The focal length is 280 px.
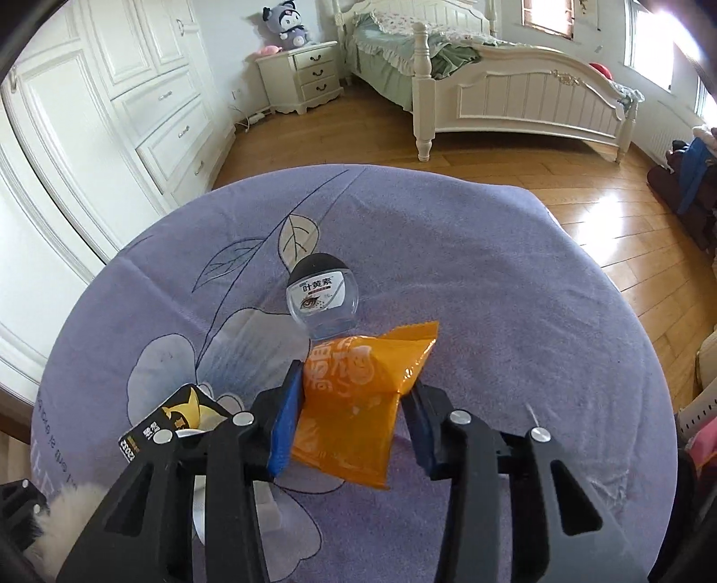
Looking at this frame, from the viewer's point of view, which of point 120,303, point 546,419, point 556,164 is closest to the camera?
point 546,419

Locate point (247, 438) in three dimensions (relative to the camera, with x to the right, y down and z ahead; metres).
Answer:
(-0.030, 0.040, 0.069)

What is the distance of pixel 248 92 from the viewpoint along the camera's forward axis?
1.726 m

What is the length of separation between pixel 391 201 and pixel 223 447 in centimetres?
17.1

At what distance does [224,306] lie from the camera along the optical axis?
0.530 ft

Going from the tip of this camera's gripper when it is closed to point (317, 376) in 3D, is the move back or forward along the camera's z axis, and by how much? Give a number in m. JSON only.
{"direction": "back", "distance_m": 0.026}

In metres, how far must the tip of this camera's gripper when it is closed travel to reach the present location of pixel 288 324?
0.047

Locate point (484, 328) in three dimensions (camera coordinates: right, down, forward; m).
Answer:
(0.066, 0.014, 0.126)

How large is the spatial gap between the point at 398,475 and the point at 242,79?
2598 mm

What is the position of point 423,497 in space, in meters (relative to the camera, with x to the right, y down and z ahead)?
(0.030, 0.084, 0.092)

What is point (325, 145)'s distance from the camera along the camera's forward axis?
1.423m

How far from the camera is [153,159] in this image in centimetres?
75.4

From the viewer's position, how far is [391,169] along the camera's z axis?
0.652ft

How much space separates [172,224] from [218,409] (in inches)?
7.32

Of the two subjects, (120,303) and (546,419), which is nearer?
(546,419)

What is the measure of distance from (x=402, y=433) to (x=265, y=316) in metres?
0.098

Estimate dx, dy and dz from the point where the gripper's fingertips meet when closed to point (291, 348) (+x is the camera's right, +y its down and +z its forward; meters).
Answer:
(-0.033, -0.011, 0.012)

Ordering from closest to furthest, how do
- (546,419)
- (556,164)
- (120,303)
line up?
1. (546,419)
2. (120,303)
3. (556,164)

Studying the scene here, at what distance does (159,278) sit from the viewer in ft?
0.602

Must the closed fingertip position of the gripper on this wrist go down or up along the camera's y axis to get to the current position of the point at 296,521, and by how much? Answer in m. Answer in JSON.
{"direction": "down", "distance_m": 0.064}

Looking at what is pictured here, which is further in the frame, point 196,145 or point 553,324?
point 196,145

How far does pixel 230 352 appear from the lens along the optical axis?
0.145 m

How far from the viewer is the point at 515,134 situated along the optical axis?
1306 mm

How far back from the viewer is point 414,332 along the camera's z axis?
11.4 cm

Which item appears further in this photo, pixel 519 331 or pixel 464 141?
pixel 464 141

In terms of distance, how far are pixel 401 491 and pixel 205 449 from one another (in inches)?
3.17

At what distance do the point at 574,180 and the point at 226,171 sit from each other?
6.752ft
